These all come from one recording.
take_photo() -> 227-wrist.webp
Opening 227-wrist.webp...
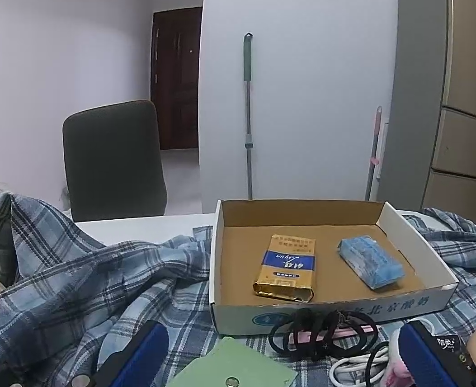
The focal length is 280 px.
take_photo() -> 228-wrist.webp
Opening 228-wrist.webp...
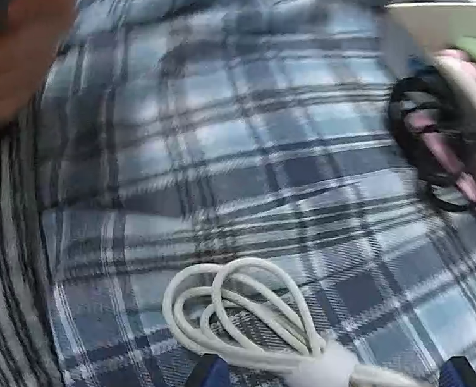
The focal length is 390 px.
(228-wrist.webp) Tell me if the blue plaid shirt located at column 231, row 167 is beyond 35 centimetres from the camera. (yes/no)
no
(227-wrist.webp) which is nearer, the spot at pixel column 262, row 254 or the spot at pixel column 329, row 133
the spot at pixel column 262, row 254
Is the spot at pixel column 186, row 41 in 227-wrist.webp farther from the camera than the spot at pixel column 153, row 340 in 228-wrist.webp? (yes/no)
yes
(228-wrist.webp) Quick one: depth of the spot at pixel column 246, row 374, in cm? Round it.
14 centimetres
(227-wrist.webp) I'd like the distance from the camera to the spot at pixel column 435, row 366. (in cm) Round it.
6 centimetres
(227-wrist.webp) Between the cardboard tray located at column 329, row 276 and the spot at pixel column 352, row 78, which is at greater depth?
the spot at pixel column 352, row 78
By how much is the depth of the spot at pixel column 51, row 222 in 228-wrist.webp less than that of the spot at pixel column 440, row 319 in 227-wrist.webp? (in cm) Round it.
4 centimetres
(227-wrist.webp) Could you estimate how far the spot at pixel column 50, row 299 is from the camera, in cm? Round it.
18 centimetres
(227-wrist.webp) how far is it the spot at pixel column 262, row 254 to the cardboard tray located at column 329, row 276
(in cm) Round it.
8 centimetres
